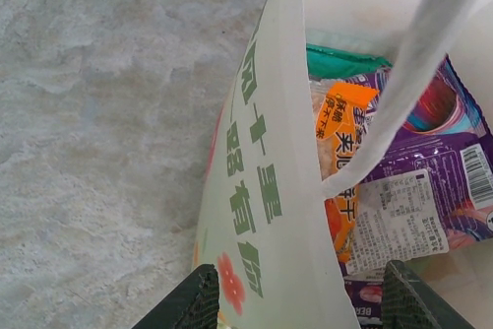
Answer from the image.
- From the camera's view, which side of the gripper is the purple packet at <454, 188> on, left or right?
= right
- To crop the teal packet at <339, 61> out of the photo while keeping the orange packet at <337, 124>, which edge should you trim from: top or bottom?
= top
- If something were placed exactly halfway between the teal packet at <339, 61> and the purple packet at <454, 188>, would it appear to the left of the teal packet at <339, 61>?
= no
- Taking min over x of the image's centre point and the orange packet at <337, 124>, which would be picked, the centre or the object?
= the centre
